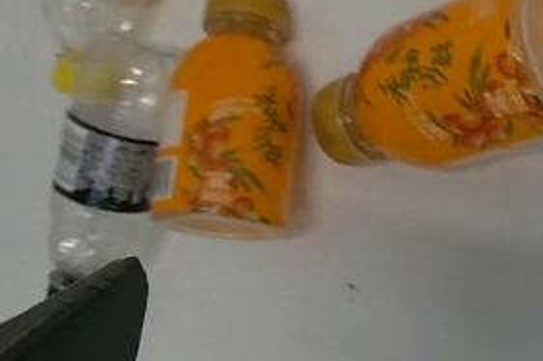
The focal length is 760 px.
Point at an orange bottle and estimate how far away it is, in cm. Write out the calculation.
Location: (460, 97)
Edges: (432, 10), (475, 160)
Span in pixels = sqrt((475 - 432)^2 + (160 - 10)^2) = 156 px
Real span: about 5.9 cm
Depth = focal length * real span / span in pixels = 760 * 5.9 / 156 = 28.7 cm
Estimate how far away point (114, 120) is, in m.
0.368
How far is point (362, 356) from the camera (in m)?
0.361
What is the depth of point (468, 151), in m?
0.288
